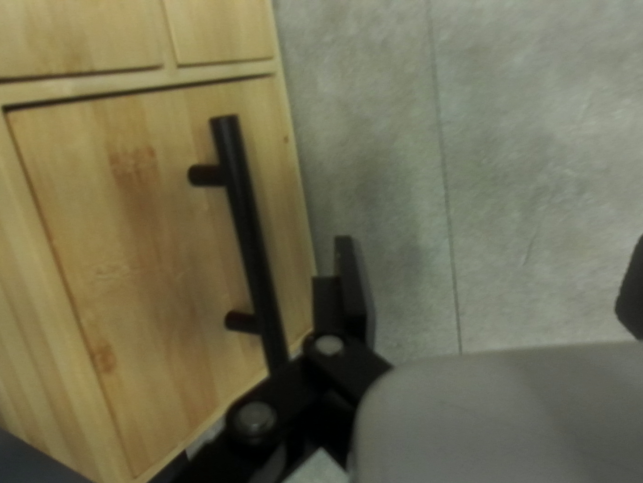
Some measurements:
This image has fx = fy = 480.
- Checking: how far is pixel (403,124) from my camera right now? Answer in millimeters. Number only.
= 247
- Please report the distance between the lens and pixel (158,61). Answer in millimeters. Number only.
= 197
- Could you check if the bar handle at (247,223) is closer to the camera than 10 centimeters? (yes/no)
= No
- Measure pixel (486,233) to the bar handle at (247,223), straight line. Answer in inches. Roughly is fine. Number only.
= 5
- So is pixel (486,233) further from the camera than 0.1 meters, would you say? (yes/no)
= Yes
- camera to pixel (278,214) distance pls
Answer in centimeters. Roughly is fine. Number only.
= 27
